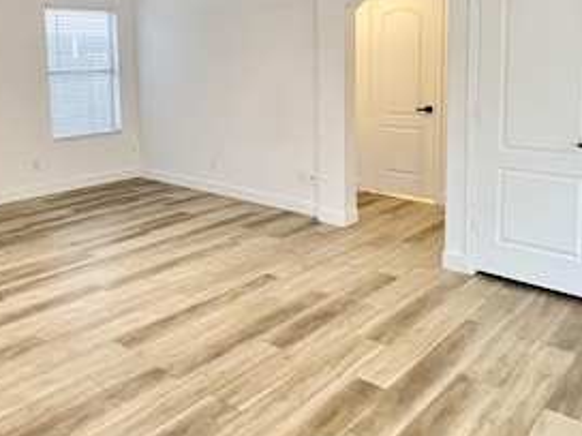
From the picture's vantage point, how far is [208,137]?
249 inches

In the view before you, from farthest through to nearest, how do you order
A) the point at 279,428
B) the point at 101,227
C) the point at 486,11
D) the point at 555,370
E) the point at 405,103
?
the point at 405,103
the point at 101,227
the point at 486,11
the point at 555,370
the point at 279,428

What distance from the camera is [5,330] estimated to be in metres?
3.32

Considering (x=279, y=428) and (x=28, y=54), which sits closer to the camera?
(x=279, y=428)

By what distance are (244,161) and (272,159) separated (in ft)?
1.37

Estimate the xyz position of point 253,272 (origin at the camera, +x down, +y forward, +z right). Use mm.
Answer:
(354, 4209, -294)

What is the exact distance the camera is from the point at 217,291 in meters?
3.87

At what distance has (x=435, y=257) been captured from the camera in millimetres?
4564

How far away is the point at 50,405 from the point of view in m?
2.68

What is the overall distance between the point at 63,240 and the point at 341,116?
8.77 ft

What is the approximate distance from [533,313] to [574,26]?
1737mm

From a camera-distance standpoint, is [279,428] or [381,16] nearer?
[279,428]

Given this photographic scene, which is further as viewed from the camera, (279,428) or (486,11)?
(486,11)

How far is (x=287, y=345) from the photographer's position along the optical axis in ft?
10.6

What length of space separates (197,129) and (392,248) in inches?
111

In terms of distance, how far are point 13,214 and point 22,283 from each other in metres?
1.93

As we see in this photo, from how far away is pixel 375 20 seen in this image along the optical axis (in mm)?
6097

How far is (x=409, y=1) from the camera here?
229 inches

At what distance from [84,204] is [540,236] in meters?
4.36

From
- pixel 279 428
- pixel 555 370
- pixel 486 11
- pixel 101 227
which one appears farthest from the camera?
pixel 101 227

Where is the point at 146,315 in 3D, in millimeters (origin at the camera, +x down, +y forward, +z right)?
(561, 3543, -900)

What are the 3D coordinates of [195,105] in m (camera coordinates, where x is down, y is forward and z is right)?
(-1.32, 6.32, -1.12)

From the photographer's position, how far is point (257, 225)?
530 cm
